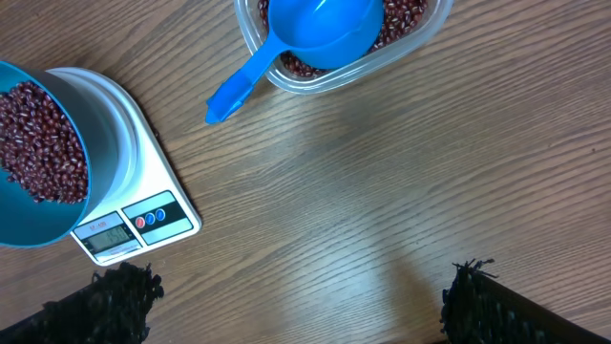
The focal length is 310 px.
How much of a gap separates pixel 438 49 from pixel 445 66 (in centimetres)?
1.8

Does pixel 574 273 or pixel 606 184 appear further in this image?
pixel 574 273

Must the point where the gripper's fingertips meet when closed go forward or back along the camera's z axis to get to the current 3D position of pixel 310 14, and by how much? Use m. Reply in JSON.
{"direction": "forward", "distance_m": 0.149}

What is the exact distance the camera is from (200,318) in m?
0.41

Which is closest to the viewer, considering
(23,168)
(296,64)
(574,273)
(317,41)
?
(317,41)

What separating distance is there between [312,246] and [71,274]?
0.33 metres

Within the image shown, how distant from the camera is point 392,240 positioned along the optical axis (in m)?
0.36

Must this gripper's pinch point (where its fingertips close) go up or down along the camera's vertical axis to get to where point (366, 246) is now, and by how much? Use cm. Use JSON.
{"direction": "down", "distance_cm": 5.4}

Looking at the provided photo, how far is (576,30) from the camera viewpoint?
28.9cm

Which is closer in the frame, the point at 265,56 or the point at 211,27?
the point at 265,56

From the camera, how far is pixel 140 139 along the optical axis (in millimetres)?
326

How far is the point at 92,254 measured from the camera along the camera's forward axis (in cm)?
37.8

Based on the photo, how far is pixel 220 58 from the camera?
0.32 metres

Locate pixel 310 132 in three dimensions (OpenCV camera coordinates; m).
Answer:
(0.008, -0.041, 0.334)

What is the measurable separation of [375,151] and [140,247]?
30.0 cm

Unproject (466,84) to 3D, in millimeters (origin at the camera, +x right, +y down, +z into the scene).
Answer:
(164, -86, 310)

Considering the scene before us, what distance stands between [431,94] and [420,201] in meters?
0.12

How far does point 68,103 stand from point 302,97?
205 mm

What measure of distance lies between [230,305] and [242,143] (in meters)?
0.21

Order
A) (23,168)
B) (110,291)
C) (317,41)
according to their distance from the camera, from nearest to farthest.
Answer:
(110,291)
(317,41)
(23,168)

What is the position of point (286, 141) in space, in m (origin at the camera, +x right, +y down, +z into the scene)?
(-0.017, -0.031, 0.339)

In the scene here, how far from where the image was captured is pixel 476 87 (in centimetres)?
30.9

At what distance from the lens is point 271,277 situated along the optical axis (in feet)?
1.27

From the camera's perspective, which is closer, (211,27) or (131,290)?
(131,290)

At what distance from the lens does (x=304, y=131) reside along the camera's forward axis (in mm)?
335

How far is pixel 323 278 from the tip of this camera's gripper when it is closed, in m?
0.30

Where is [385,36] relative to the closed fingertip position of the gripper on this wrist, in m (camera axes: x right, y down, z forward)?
(0.071, -0.150, 0.170)
